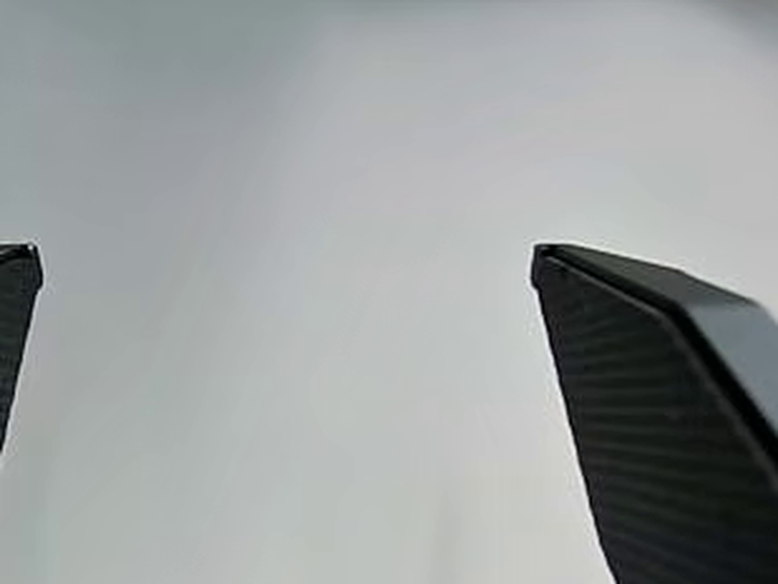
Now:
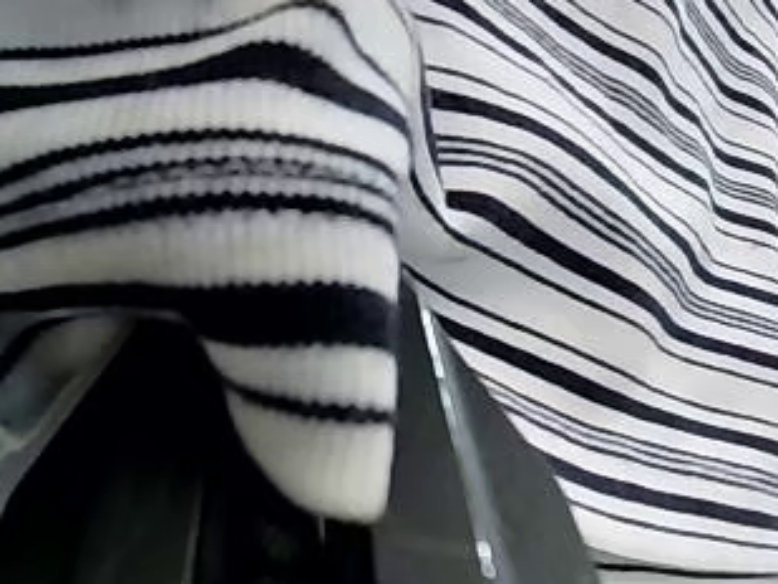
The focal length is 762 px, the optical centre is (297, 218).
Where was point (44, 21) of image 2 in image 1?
out of view
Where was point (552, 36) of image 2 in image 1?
out of view
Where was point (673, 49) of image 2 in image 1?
out of view
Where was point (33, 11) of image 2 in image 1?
out of view
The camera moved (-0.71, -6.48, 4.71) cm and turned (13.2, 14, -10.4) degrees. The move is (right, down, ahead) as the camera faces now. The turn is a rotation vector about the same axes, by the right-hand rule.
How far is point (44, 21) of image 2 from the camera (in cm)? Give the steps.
Match in image 1: out of view, so can't triangulate
Estimated depth ≈ 6.3 cm
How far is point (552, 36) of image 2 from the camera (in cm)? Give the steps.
Match in image 1: out of view, so can't triangulate
Estimated depth ≈ 14.4 cm
